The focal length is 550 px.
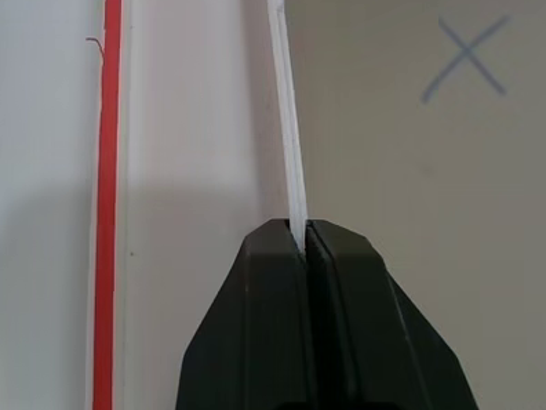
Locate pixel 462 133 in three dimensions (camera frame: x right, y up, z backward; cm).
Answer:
(4.4, 1.7, -12.6)

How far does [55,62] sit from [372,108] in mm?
82

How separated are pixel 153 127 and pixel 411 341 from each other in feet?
0.292

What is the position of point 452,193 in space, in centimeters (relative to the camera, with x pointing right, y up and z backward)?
(3.9, 0.2, -11.9)

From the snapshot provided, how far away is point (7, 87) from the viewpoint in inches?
5.33

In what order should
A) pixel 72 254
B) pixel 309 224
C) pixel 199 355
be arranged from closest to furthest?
pixel 199 355 → pixel 309 224 → pixel 72 254

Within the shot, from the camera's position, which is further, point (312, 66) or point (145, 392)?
point (312, 66)

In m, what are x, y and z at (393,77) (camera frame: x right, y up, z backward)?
(0.030, 0.032, -0.135)

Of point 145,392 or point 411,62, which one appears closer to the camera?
point 145,392

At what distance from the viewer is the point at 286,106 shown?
0.379 ft

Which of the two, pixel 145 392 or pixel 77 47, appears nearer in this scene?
pixel 145 392

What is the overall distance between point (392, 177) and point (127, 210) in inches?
2.38

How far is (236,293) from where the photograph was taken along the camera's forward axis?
72mm

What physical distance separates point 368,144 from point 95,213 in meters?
0.065

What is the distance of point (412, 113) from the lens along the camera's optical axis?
0.427 feet

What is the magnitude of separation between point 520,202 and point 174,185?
7.7 centimetres

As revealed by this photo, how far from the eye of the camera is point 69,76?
0.138 metres

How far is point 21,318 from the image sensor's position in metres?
0.115

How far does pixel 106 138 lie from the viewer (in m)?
0.132

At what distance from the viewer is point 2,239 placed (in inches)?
4.77

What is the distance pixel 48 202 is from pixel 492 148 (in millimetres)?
102

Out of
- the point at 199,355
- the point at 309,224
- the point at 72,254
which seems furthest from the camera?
the point at 72,254

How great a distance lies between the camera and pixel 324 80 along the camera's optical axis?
13.6cm
